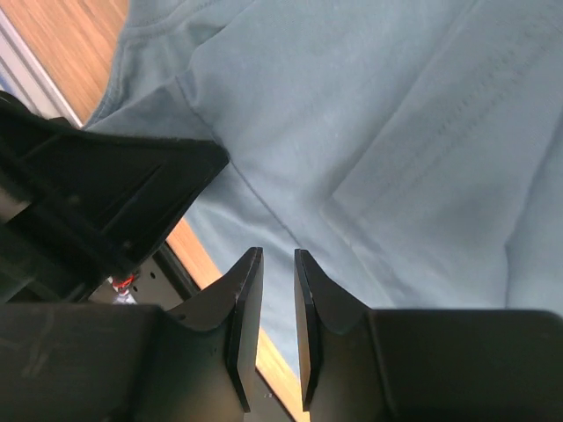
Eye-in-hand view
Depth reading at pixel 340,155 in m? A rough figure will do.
0.16 m.

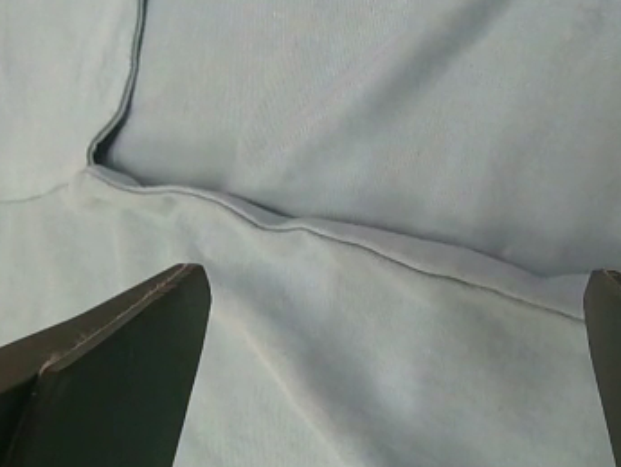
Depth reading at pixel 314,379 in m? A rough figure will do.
0.25 m.

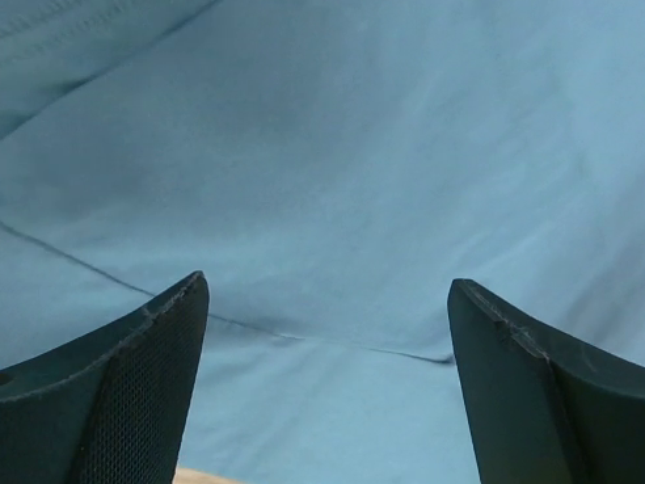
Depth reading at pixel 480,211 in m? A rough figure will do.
0.26 m.

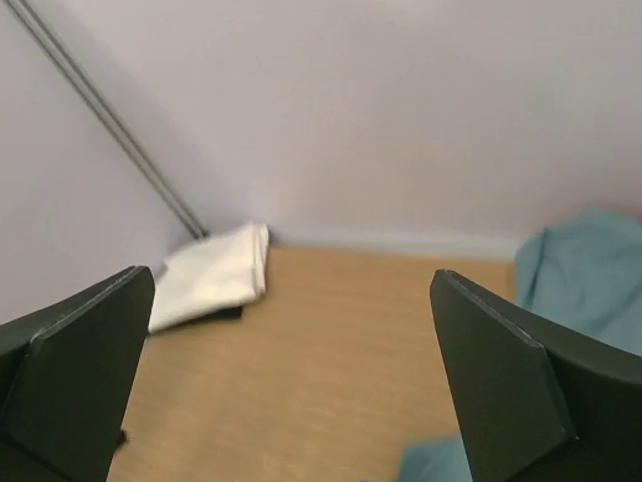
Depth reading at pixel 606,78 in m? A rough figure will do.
0.52 m.

